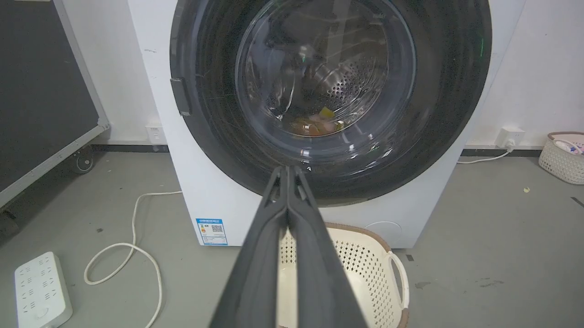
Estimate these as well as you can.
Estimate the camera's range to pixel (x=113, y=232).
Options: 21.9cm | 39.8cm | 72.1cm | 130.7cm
72.1cm
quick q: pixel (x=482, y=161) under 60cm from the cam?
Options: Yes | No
No
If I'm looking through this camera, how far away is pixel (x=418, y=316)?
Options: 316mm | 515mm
515mm
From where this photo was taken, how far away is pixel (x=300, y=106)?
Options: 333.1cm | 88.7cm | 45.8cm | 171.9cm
45.8cm
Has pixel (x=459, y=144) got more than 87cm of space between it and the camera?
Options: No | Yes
No
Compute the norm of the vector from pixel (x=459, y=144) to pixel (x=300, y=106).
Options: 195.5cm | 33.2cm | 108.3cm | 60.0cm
33.2cm
